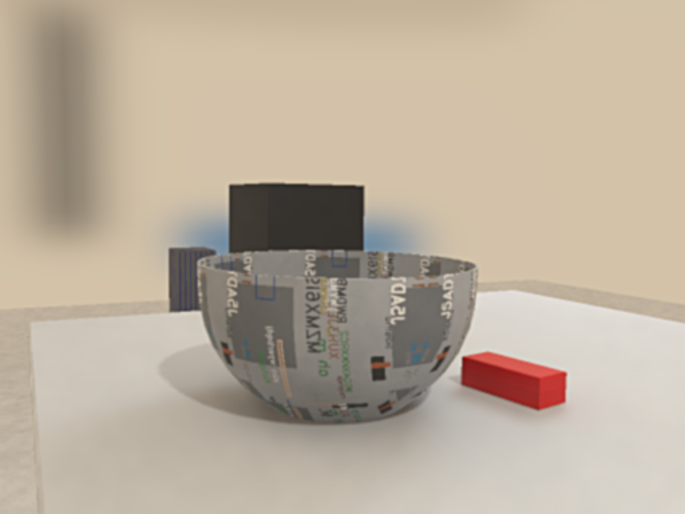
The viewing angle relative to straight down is 85 deg.
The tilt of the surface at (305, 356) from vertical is 20 deg.
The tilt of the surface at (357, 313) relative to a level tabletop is 85 deg.
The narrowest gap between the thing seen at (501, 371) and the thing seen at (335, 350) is 2.3 cm.
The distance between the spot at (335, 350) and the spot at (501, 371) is 14.9 cm.
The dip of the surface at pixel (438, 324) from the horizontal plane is 81 deg.
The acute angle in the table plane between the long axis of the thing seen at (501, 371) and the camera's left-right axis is 54 deg.
